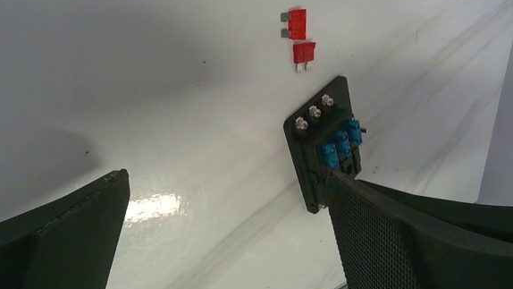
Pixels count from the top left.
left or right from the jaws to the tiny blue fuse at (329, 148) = Right
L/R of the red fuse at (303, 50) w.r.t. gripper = Right
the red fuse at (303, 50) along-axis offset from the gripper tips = 10.4 centimetres
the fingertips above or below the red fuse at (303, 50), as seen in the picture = Below
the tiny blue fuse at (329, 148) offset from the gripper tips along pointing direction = 5.6 centimetres
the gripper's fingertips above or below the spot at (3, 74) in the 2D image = Below
